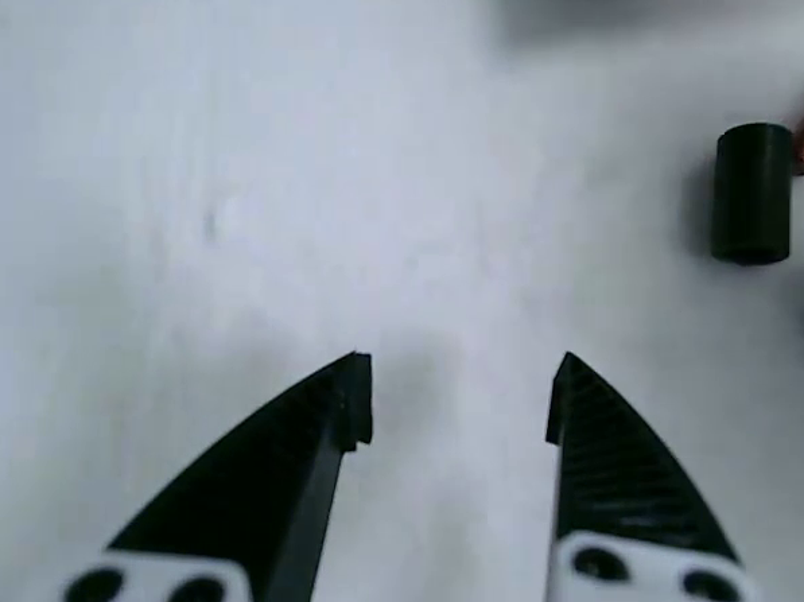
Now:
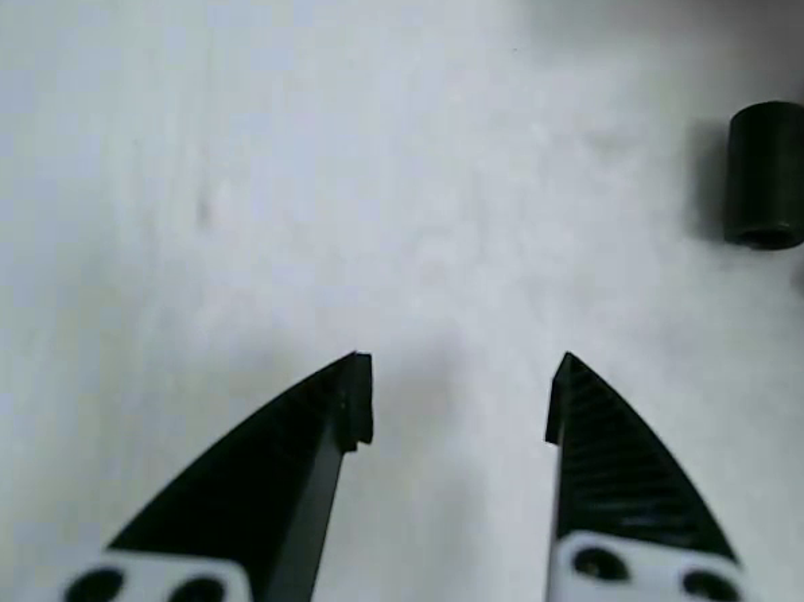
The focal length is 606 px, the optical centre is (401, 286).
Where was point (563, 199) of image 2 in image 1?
[557, 215]
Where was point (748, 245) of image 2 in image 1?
[733, 261]
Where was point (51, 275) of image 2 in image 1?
[58, 280]
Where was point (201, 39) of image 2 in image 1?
[208, 54]
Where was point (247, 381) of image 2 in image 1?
[248, 386]
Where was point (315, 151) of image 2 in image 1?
[318, 164]
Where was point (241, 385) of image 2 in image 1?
[242, 390]
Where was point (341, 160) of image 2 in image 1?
[343, 173]
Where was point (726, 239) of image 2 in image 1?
[712, 255]
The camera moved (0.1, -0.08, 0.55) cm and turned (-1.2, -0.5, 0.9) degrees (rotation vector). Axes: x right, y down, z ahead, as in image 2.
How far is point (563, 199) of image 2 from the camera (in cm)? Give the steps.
In image 1: (557, 215)
Lens distortion: small
Without the rotation = (557, 215) rotated by (1.2, 0.5, -0.9) degrees = (562, 199)
Disparity in x = 562 - 563 = -1 px, too small to triangulate
Estimated depth ≈ 17.1 cm
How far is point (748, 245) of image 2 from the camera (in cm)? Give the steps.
In image 1: (733, 261)
Lens distortion: small
Without the rotation = (733, 261) rotated by (1.2, 0.5, -0.9) degrees = (740, 243)
Disparity in x = 740 - 748 = -8 px, too small to triangulate
Estimated depth ≈ 15.5 cm
